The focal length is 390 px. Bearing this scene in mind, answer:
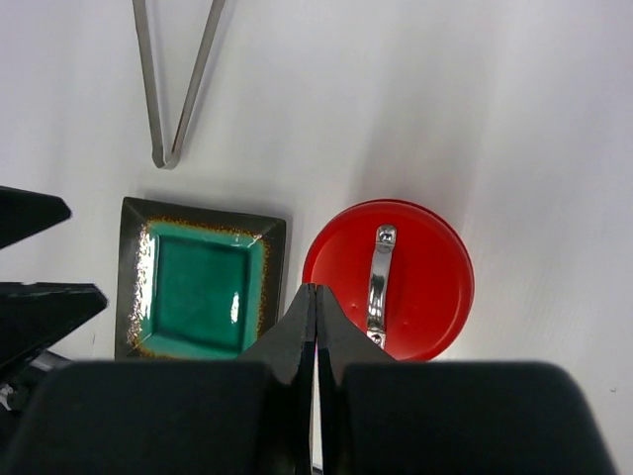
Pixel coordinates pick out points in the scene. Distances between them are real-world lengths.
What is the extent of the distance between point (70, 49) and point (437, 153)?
46.8cm

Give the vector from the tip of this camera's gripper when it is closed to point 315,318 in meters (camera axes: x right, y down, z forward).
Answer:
(0.000, 0.002, -0.042)

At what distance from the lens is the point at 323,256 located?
0.24 m

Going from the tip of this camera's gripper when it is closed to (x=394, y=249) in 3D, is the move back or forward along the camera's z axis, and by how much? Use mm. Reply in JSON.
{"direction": "forward", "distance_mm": 81}

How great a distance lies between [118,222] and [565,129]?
0.50 m

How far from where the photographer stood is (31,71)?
502mm

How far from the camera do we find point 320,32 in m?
0.40

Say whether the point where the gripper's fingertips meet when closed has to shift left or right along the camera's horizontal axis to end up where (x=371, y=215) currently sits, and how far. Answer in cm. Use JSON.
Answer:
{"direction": "right", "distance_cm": 3.3}

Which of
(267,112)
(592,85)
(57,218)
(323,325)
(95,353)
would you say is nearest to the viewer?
(323,325)

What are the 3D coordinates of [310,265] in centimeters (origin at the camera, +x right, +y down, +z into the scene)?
(-0.7, 1.5, 25.0)

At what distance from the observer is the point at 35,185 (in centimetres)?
51.6

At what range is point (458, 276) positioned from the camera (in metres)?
0.22

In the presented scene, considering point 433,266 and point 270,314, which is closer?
point 433,266

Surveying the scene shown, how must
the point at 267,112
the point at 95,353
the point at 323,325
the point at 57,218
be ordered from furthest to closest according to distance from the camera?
1. the point at 95,353
2. the point at 267,112
3. the point at 57,218
4. the point at 323,325

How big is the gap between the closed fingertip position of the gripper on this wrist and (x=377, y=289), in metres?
0.08

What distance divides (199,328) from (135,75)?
1.018 ft

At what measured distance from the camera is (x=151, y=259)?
45.8cm

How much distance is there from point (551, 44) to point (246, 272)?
36.7 cm

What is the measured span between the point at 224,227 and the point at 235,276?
5.7 centimetres

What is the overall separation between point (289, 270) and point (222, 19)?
0.943ft

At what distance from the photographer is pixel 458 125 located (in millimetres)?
368

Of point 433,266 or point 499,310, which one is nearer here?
point 433,266

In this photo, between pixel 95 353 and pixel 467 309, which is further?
pixel 95 353

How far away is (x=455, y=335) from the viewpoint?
229 millimetres

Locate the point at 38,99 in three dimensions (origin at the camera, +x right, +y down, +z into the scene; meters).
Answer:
(-0.371, -0.187, 0.502)

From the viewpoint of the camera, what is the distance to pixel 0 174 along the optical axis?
1.742 feet

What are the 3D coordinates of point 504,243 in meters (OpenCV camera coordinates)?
(0.175, 0.002, 0.365)
